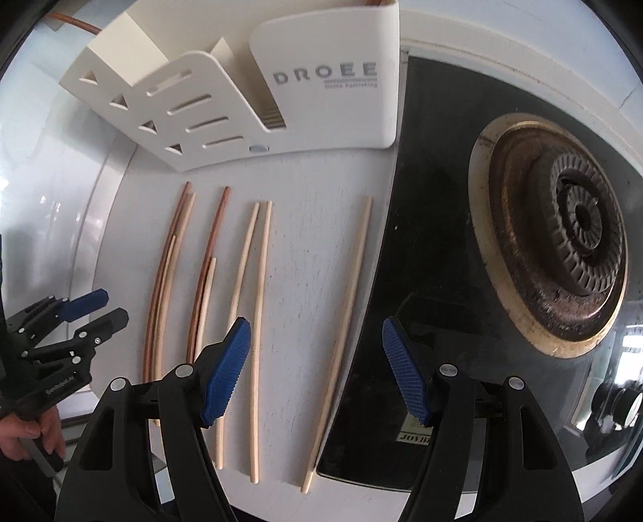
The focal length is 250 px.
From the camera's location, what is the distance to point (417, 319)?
151 mm

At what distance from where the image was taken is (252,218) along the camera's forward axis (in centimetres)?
18.1

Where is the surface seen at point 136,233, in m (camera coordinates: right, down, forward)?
(-0.186, -0.030, 0.190)

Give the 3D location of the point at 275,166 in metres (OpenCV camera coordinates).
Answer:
(-0.040, -0.080, 0.187)

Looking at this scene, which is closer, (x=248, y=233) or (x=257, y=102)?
(x=257, y=102)

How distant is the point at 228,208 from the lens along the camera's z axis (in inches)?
7.44

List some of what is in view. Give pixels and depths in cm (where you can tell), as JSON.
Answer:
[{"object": "white utensil holder", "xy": [321, 92], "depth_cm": 11.8}, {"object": "round burner", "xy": [563, 249]}]

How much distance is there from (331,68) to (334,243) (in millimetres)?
115

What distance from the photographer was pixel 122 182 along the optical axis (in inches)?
8.34

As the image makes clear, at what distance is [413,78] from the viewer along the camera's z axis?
0.176m

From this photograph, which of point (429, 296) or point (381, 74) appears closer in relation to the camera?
point (381, 74)

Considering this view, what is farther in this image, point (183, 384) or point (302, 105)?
point (302, 105)

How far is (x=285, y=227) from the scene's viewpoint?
17.9 centimetres

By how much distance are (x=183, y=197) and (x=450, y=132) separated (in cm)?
23.9

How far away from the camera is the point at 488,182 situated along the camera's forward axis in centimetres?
14.8

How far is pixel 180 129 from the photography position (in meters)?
0.142

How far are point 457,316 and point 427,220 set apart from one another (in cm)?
6.9

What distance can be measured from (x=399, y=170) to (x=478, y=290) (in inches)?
4.05
